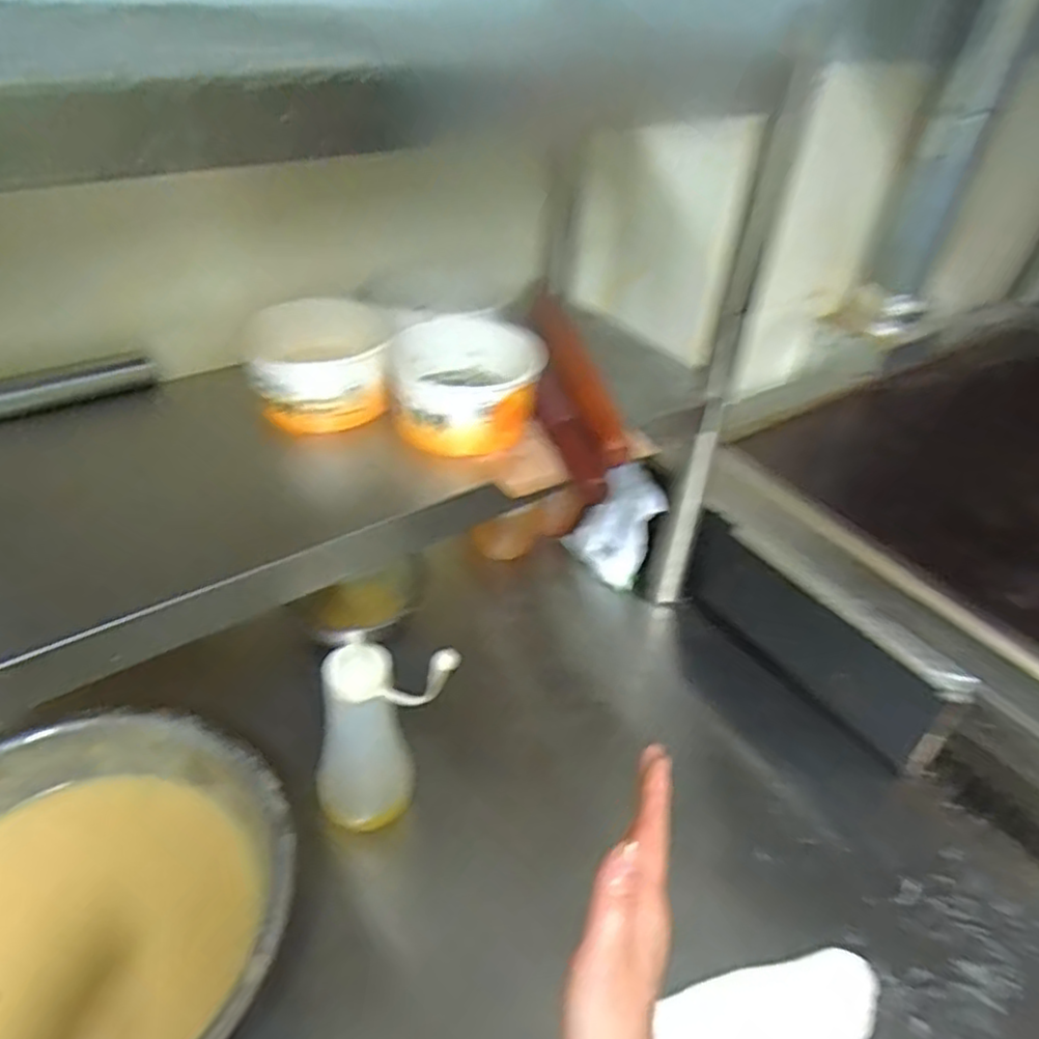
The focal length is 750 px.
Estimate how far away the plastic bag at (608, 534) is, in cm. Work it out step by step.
Edge pixels: (654, 478), (590, 571)
Actual size ≈ 14.1 cm
Size in pixels = √((654 - 590)² + (571 - 478)²) = 113 px
Distance = focal length × actual size / size in pixels = 750 × 14.1 / 113 = 93.6 cm
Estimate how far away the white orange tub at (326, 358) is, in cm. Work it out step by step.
Edge pixels: (245, 363), (386, 363)
Actual size ≈ 12.8 cm
Size in pixels = 386 - 245 = 141 px
Distance = focal length × actual size / size in pixels = 750 × 12.8 / 141 = 68.1 cm
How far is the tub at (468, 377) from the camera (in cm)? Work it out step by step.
Edge pixels: (388, 361), (547, 361)
Actual size ≈ 14.1 cm
Size in pixels = 547 - 388 = 159 px
Distance = focal length × actual size / size in pixels = 750 × 14.1 / 159 = 66.5 cm
